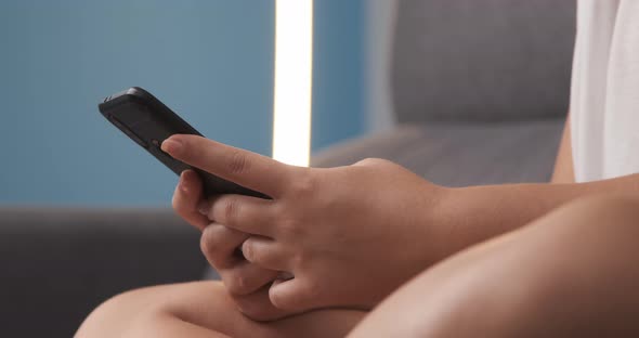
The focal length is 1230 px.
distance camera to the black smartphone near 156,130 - 79 cm
